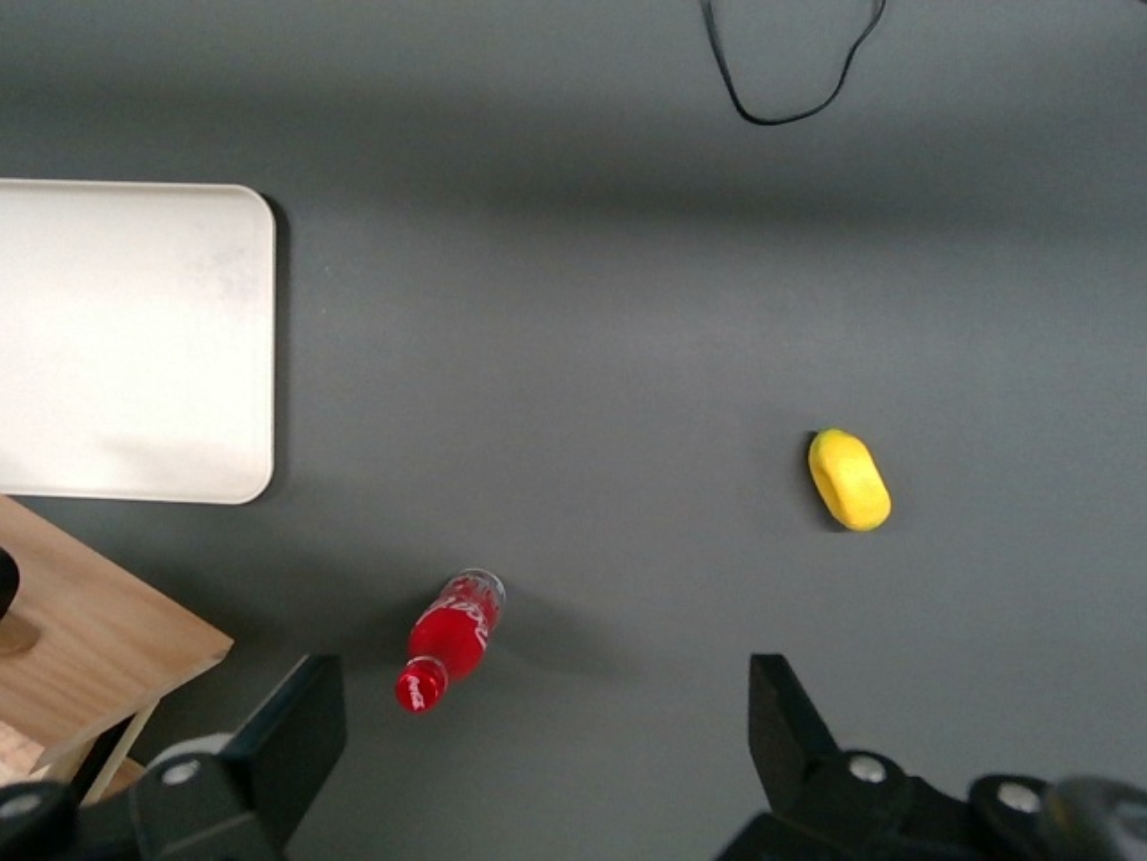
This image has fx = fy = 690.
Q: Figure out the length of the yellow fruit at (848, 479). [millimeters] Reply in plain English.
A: From one end to the other, the yellow fruit at (848, 479) is roughly 88 mm.
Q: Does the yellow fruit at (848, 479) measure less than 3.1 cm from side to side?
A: no
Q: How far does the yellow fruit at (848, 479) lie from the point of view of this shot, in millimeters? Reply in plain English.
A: Seen from the camera, the yellow fruit at (848, 479) lies at a depth of 536 mm.
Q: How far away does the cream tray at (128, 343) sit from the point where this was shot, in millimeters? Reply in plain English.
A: The camera sees the cream tray at (128, 343) at a depth of 596 mm.
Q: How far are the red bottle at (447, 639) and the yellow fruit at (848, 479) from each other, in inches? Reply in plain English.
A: The yellow fruit at (848, 479) lies at a distance from the red bottle at (447, 639) of about 12.7 in.
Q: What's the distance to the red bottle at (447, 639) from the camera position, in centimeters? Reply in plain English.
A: Seen from the camera, the red bottle at (447, 639) lies at a depth of 46.4 cm.
